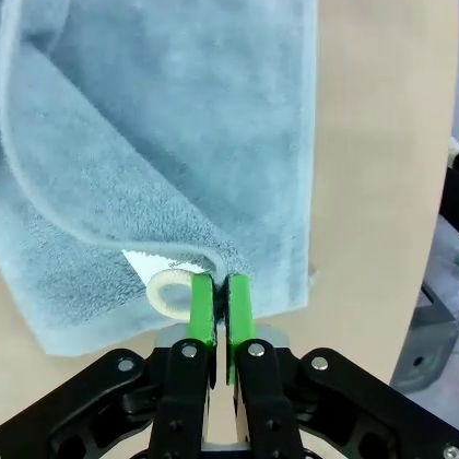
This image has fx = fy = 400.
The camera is 204 millimetres above the table.
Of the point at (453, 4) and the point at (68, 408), the point at (453, 4) is lower.
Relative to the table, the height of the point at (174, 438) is 146 millimetres.
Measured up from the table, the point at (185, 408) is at 138 millimetres.
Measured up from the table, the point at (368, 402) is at 146 millimetres.
